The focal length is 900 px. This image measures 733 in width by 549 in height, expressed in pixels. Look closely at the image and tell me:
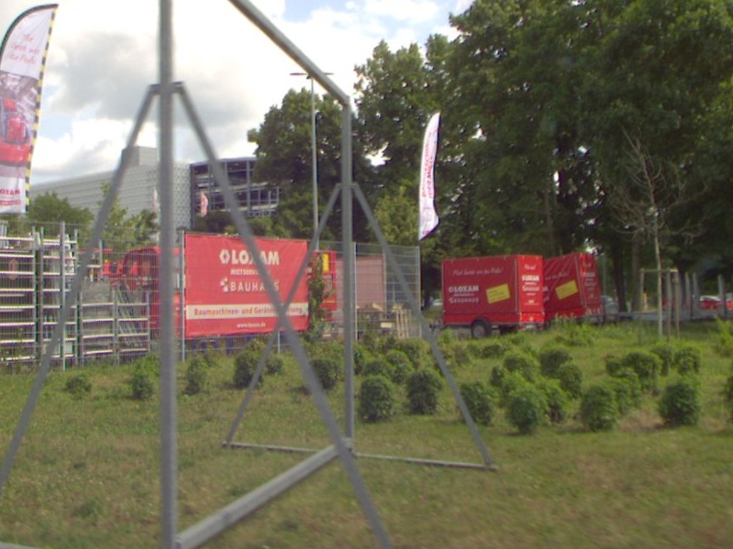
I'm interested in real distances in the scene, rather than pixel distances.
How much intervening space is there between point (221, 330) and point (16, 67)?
19.2 ft

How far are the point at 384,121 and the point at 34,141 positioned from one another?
209 ft

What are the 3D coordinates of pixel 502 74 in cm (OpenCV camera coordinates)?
(837, -1227, 5963)

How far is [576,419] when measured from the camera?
953 centimetres

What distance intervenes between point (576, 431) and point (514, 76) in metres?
46.4

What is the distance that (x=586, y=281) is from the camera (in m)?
29.3

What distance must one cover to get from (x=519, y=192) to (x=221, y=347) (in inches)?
1947

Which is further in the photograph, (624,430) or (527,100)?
(527,100)

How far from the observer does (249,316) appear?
1673cm

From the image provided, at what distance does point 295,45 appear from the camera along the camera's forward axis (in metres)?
6.17

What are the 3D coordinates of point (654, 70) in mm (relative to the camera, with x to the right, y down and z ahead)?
(10018, -7021, 34196)

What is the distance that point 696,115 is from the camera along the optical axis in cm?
3003

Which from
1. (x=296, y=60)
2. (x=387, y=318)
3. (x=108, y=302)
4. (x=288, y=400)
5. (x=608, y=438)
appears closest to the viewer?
(x=296, y=60)

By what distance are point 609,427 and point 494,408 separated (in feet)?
3.76

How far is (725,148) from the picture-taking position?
28553mm

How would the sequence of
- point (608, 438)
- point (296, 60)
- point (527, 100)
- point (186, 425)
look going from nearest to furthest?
1. point (296, 60)
2. point (608, 438)
3. point (186, 425)
4. point (527, 100)

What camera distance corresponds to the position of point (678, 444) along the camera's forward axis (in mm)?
8746

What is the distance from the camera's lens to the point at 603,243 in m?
58.5

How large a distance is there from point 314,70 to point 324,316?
13.3 m

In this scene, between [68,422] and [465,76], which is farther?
[465,76]

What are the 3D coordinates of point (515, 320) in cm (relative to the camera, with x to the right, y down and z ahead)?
(408, 124, 2671)

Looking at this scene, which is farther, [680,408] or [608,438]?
[680,408]

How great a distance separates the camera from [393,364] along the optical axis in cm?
1293
